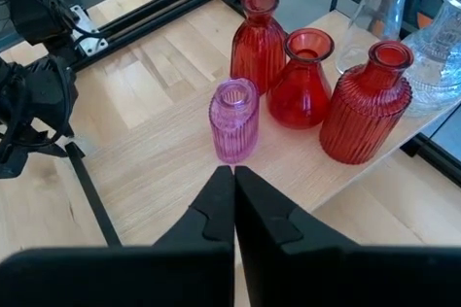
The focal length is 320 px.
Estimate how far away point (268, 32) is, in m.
0.33
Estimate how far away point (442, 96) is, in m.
0.29
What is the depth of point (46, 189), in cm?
52.6
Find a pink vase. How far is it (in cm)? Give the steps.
Pixel: (233, 119)
Endpoints: (209, 121), (258, 121)
Span in pixels = 258 - 209 = 49 px
Real span ~ 4.9 cm
Distance = focal length * real span / span in pixels = 320 * 4.9 / 49 = 32.0 cm
